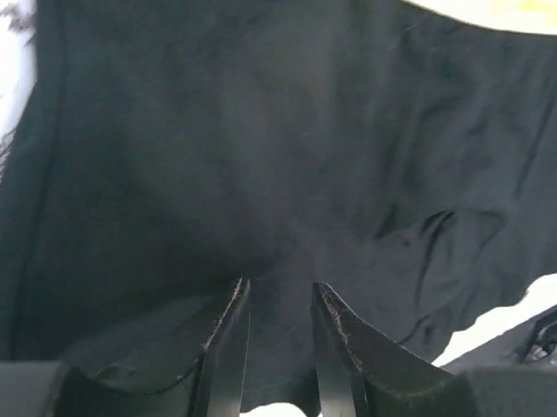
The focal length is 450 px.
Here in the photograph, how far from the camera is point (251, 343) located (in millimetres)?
178

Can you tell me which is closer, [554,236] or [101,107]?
[101,107]

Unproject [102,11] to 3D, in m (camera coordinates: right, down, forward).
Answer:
(-0.038, -0.043, 0.100)

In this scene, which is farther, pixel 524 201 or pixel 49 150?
pixel 524 201

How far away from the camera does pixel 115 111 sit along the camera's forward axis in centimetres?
10.9

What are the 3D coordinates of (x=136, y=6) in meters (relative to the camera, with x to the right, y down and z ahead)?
(-0.032, -0.045, 0.102)

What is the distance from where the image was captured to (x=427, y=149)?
0.565 ft

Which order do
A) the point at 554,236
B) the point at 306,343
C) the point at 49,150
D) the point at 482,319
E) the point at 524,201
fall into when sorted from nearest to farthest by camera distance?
the point at 49,150 → the point at 306,343 → the point at 524,201 → the point at 554,236 → the point at 482,319

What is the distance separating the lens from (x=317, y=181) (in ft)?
0.50

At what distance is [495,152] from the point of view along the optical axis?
0.20 meters

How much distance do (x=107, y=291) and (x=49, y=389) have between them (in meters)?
0.10

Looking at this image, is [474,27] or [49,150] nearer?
[49,150]

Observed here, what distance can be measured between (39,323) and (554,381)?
5.06 inches

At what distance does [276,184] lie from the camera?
143 millimetres

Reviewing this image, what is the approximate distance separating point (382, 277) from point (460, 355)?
166 mm

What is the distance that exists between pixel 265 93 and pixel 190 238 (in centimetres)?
4.8

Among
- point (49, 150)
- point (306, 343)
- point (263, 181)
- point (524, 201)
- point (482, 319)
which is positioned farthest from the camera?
point (482, 319)

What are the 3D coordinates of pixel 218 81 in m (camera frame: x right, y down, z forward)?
(-0.015, -0.033, 0.118)

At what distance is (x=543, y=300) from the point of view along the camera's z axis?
35.8cm

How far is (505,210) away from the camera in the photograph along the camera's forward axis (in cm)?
22.7

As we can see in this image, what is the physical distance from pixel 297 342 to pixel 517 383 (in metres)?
0.17

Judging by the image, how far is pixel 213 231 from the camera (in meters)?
0.14

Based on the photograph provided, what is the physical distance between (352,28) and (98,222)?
0.09m
